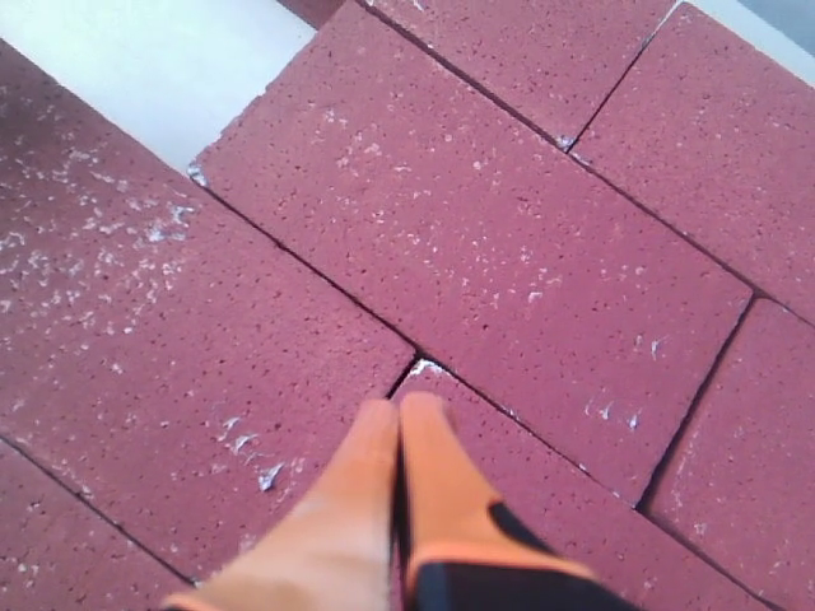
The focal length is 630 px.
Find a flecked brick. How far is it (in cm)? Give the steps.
Pixel: (504, 260)
Endpoints: (271, 85), (690, 396)
Span in pixels = √((690 - 271)² + (396 - 85)²) = 522 px
Real span ≈ 23.1 cm
Depth = focal length × real span / span in pixels = 630 × 23.1 / 522 = 27.9 cm
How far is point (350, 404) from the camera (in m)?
0.253
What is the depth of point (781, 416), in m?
0.276
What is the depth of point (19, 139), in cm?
26.4
